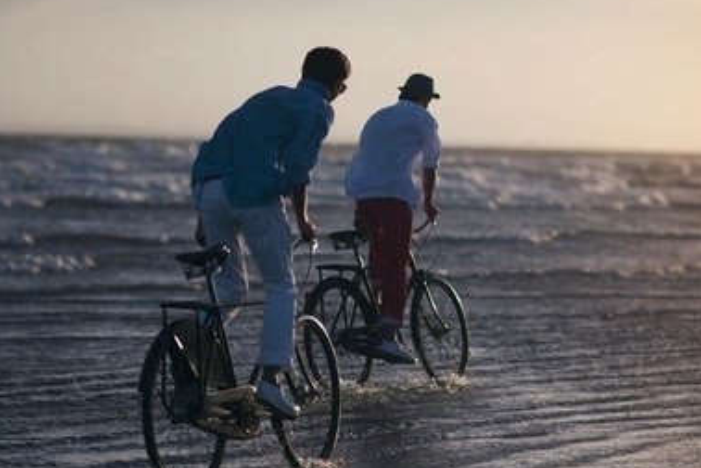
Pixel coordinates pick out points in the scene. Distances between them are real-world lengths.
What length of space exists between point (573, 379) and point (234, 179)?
16.0ft

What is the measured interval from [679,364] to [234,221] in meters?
6.08

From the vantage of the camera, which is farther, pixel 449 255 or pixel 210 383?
pixel 449 255

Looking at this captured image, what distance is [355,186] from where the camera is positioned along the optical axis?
1097 cm

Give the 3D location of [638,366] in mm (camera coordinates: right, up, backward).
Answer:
(2386, -1097, -12723)

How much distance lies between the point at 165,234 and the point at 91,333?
40.6ft

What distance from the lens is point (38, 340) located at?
13649mm

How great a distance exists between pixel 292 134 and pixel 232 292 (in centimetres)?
96

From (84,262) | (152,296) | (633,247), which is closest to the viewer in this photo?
(152,296)

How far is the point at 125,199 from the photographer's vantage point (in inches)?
1340

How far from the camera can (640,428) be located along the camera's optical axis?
9.70 metres

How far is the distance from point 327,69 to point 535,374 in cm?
481

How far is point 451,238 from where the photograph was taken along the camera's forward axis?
2727 centimetres

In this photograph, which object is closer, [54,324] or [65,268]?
[54,324]

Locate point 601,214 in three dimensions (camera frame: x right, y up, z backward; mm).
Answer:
(6129, 473, -37638)

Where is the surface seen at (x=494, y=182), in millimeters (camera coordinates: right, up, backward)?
(4492, 1592, -48228)

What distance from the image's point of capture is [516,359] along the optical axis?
1310 centimetres

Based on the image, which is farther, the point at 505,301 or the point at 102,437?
the point at 505,301

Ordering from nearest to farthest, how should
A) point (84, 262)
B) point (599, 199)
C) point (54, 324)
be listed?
point (54, 324), point (84, 262), point (599, 199)

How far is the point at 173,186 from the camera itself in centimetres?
4002

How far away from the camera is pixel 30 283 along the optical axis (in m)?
18.9

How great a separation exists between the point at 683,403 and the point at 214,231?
14.0 feet

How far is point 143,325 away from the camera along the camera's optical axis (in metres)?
15.1
